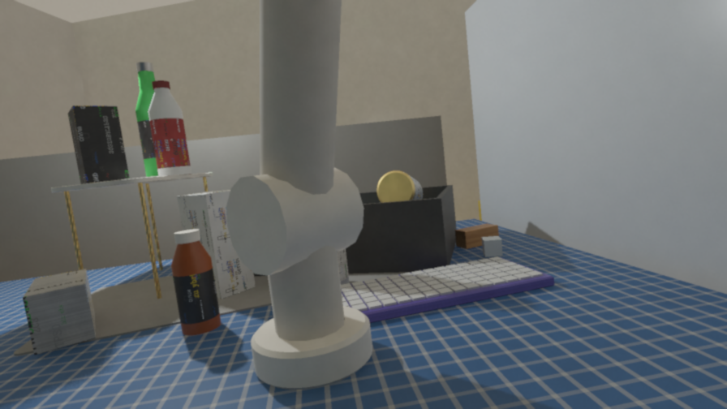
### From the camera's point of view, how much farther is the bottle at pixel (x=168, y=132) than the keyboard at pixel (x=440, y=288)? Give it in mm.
The bottle at pixel (x=168, y=132) is farther by 208 millimetres.

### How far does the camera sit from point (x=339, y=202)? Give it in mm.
The depth is 374 millimetres.

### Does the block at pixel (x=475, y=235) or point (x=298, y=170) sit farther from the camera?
The block at pixel (x=475, y=235) is further.

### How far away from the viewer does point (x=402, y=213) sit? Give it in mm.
I'd say 654 millimetres.

